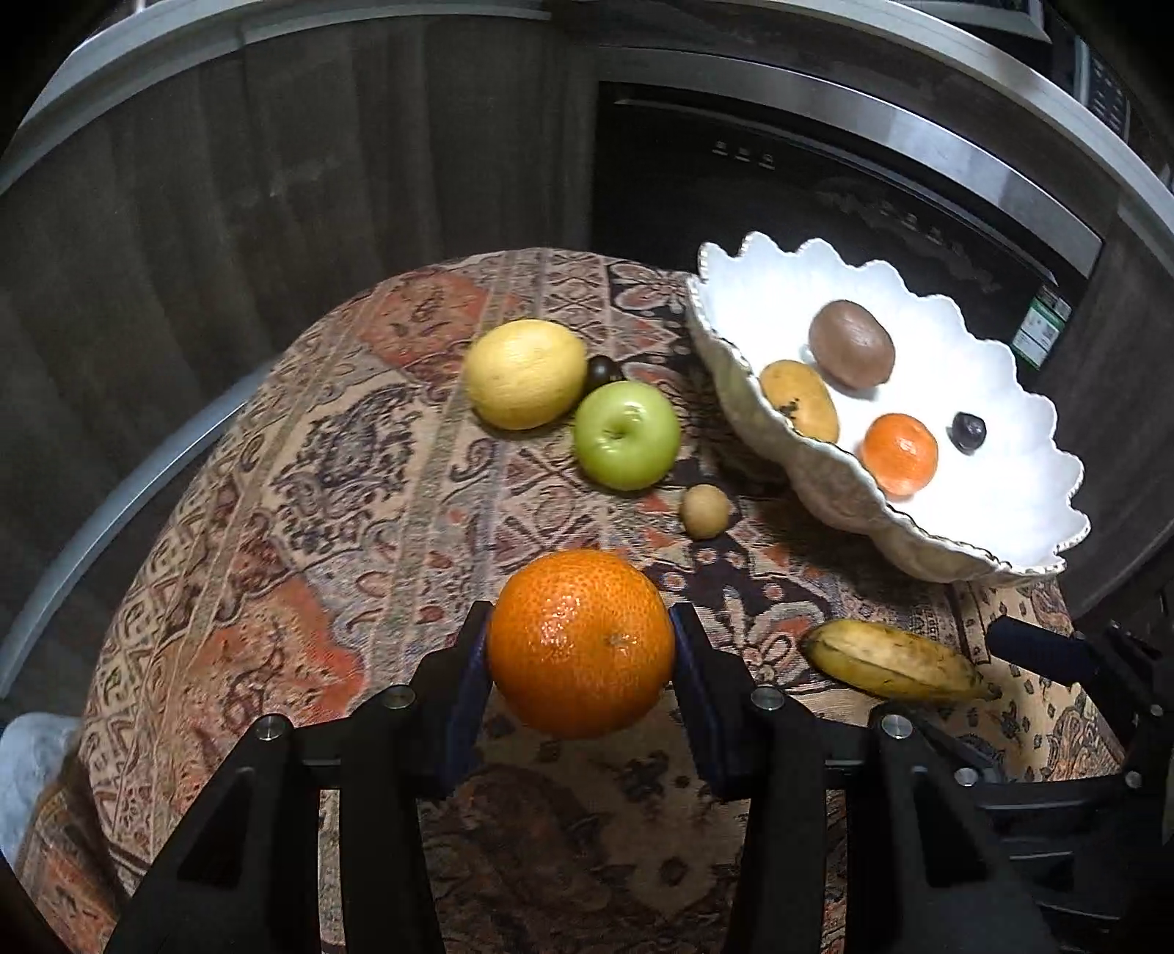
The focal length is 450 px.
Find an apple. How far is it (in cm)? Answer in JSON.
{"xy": [626, 435], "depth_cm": 18.5}
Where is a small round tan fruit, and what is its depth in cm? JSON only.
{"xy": [705, 511], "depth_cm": 18.7}
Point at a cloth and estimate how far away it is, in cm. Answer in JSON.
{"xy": [294, 478], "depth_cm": 20.3}
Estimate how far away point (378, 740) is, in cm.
6.4
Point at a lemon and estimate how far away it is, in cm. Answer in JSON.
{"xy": [525, 373], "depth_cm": 19.6}
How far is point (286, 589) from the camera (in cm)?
16.5
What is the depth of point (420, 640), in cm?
15.9
